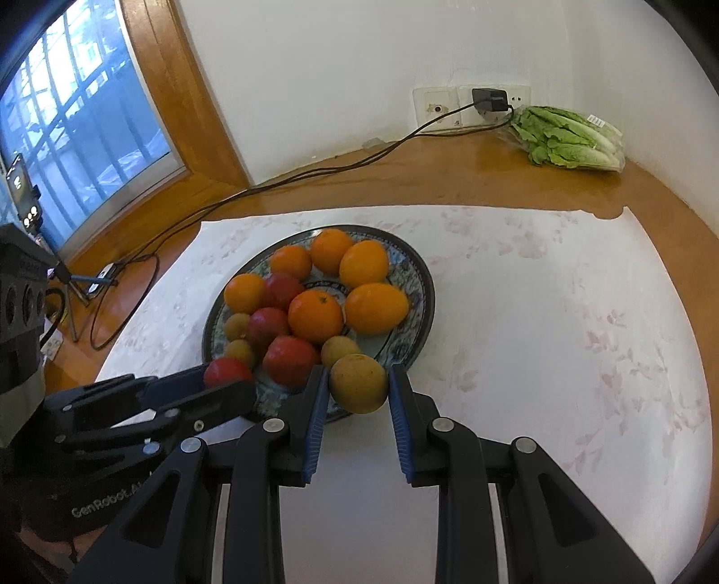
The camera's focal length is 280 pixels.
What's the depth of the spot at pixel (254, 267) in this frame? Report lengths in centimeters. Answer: Roughly 24.0 centimeters.
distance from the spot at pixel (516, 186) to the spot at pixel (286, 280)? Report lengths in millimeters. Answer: 288 millimeters
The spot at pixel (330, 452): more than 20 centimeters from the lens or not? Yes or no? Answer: No
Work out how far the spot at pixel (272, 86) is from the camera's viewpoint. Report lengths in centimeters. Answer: Looks like 34.2 centimeters.
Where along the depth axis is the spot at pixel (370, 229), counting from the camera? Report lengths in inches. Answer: 9.1 inches.
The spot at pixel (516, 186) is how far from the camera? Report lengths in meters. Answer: It's roughly 0.278 meters from the lens.
